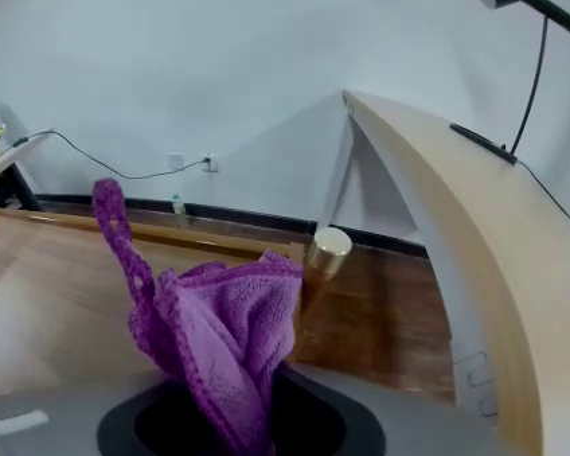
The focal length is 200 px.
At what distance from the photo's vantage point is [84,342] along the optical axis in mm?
89

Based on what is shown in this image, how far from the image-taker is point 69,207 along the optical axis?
1101mm

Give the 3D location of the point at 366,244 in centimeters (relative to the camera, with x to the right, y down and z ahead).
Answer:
(44.6, 8.0, 109.0)

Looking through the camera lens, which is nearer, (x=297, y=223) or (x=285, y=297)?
(x=285, y=297)

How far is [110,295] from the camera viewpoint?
0.122 meters

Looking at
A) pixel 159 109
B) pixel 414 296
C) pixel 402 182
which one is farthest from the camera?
pixel 414 296

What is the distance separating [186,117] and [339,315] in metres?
1.089

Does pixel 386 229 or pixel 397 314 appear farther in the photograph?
pixel 386 229

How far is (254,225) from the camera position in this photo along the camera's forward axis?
1.122 m

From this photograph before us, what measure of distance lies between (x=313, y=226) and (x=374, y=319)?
21.03 inches

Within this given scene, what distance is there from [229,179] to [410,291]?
41.85 inches

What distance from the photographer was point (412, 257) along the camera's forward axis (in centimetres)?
108.9

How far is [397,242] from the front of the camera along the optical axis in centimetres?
105.0

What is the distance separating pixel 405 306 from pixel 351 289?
282mm

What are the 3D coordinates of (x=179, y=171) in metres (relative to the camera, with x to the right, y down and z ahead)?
(-0.542, -0.313, 0.968)

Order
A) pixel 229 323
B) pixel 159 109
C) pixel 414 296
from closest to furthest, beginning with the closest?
pixel 229 323, pixel 159 109, pixel 414 296

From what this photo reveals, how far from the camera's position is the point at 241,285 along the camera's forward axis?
8.9cm

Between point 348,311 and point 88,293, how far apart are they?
89.1cm

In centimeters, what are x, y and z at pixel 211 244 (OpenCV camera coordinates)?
(-6.2, 1.3, 16.3)

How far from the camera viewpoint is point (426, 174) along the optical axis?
6.43 inches

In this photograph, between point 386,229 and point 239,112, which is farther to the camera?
point 386,229

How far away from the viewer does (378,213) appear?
96.4cm

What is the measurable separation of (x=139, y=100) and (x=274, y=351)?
3.751 feet
